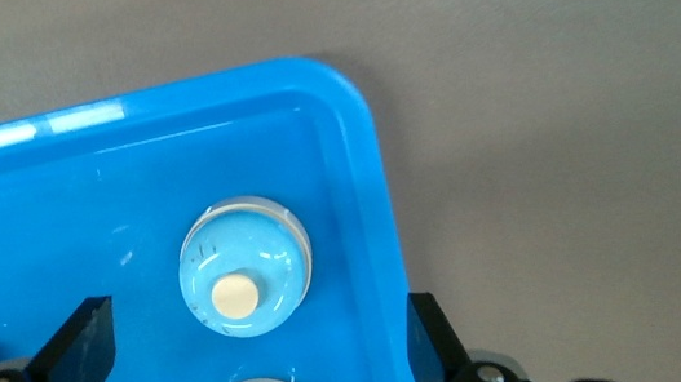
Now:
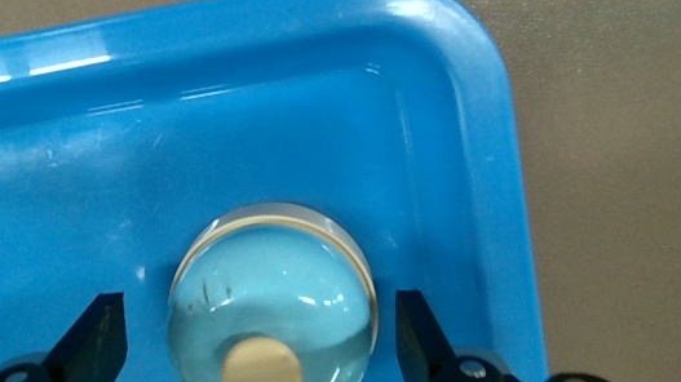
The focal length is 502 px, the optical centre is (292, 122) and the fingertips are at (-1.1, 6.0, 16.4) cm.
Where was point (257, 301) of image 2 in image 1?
[233, 255]
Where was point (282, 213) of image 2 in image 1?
[248, 202]
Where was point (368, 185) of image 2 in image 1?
[300, 178]
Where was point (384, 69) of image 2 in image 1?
[303, 110]
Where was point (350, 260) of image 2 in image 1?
[292, 230]
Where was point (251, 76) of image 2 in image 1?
[223, 118]
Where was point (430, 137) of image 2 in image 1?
[333, 150]
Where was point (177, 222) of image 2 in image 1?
[183, 210]
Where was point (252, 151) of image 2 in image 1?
[228, 163]
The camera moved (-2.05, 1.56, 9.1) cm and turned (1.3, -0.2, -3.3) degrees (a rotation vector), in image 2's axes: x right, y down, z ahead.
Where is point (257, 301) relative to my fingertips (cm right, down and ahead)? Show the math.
Same point in image 1: (233, 255)
Lens distortion: small
With the camera's turn undone = (233, 255) rotated by (-1.3, 0.2, 3.3) degrees = (226, 264)
Disparity in y = 264 − 301 = -37 px
Pixels from centre = 264 − 122 = 142 px
Depth = (focal length × move down − pixels from centre × move ahead) ÷ disparity = (502 × 1.56 − 142 × 9.1) ÷ (-37) = (783.12 − 1292.2) ÷ (-37) = -509.08 ÷ (-37) = 13.8 cm
Right of the camera = (x − centre x) × depth ÷ focal length = (257 − 292) × 13.8 ÷ 502 = -1.0 cm
Down from the camera = (y − centre y) × depth ÷ focal length = (301 − 122) × 13.8 ÷ 502 = 4.9 cm
From the fingertips = (right, down, depth) − fingertips = (-1.0, 4.9, 13.8) − (-1.1, 6.0, 16.4) = (0.1, -1.1, -2.6) cm
Would closing now pinch that exact spot? maybe
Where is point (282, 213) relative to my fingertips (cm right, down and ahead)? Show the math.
Same point in image 1: (248, 202)
Lens distortion: small
With the camera's turn undone = (248, 202) rotated by (-1.3, 0.2, 3.3) degrees = (245, 211)
Disparity in x = 245 − 282 = -37 px
Pixels from centre = 245 − 292 = -47 px
Depth = (focal length × move right − pixels from centre × move ahead) ÷ disparity = (502 × (-2.05) − (-47) × 9.1) ÷ (-37) = (-1029.1 − (-427.7)) ÷ (-37) = -601.4 ÷ (-37) = 16.3 cm
Right of the camera = (x − centre x) × depth ÷ focal length = (282 − 292) × 16.3 ÷ 502 = -0.3 cm
Down from the camera = (y − centre y) × depth ÷ focal length = (213 − 122) × 16.3 ÷ 502 = 3.0 cm
From the fingertips = (right, down, depth) − fingertips = (-0.3, 3.0, 16.3) − (-1.1, 6.0, 16.4) = (0.8, -3.0, -0.1) cm
Would closing now pinch that exact spot? no
